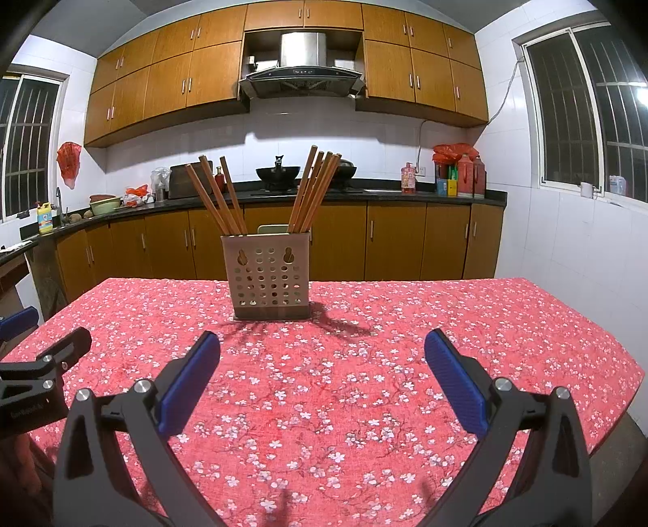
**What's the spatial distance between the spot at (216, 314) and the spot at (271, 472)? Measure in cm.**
30.3 cm

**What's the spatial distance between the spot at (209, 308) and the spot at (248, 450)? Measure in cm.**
30.1 cm

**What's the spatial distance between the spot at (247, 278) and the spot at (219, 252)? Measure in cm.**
126.0 cm

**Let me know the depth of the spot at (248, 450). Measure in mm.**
171 mm

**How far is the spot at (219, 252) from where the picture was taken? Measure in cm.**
150.3 cm

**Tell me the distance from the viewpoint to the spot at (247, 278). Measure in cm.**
37.2 cm

